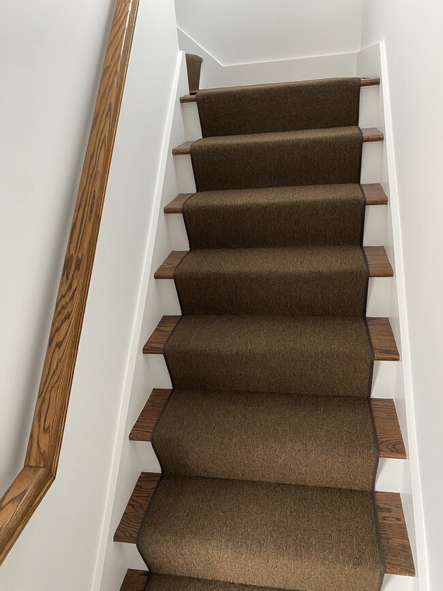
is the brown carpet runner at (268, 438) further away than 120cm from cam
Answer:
Yes.
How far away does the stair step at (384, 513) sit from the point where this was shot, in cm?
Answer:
211.3cm.
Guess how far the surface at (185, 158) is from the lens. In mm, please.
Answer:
2838mm.
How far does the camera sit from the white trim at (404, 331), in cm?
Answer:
216.7cm.
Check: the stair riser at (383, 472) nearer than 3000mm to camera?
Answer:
Yes.
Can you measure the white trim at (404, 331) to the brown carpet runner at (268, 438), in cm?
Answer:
56.5cm.
